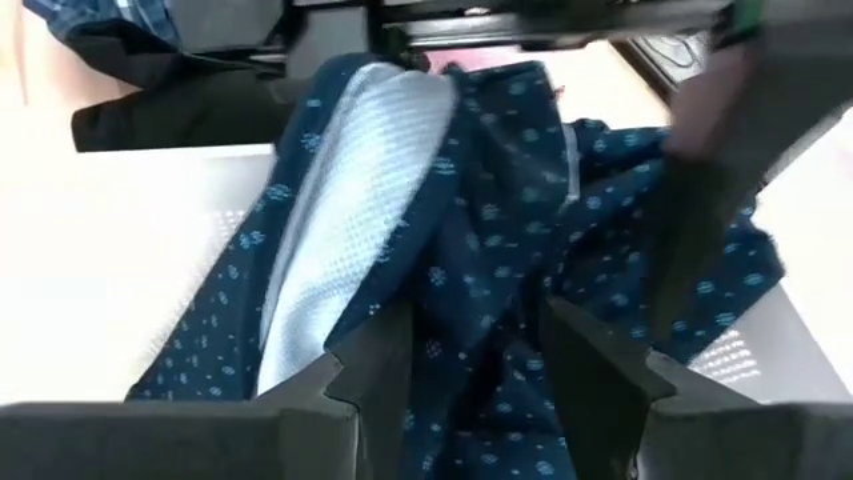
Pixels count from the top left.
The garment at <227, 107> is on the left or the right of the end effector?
left
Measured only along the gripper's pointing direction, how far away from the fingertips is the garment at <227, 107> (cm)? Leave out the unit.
22.6
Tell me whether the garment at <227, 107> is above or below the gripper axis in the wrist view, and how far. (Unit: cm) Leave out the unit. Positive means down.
-3.9
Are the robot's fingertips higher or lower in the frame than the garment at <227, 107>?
lower
